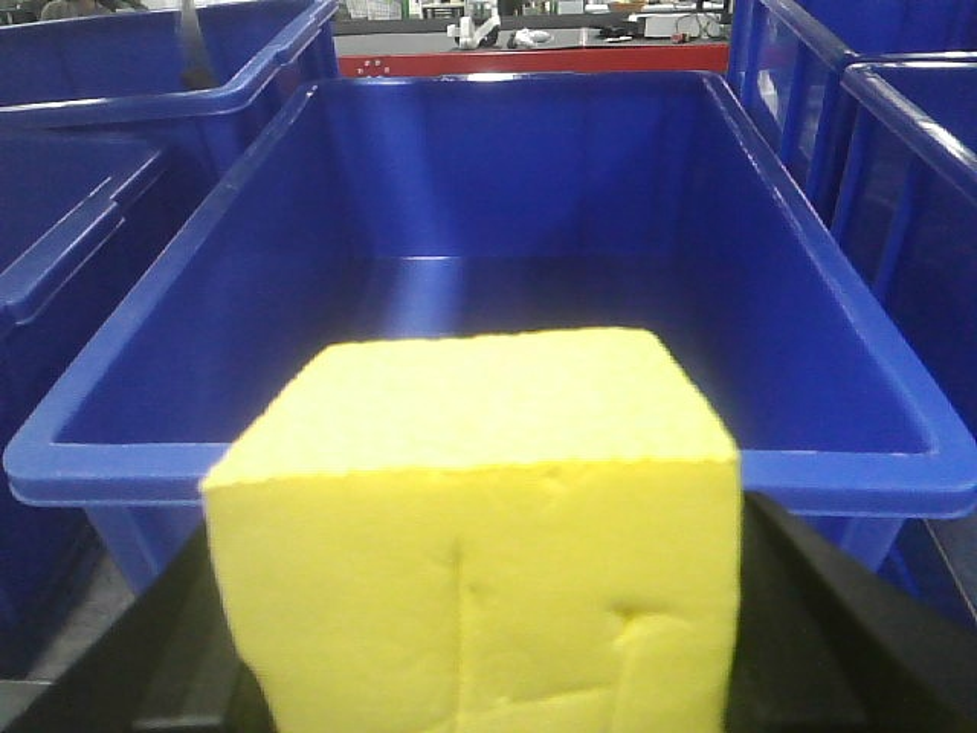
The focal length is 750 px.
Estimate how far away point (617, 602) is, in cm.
7.8
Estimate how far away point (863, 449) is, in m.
0.332
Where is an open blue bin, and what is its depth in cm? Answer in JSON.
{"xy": [855, 478], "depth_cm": 26.6}
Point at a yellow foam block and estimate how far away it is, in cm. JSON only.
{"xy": [475, 521], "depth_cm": 7.3}
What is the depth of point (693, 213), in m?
0.648
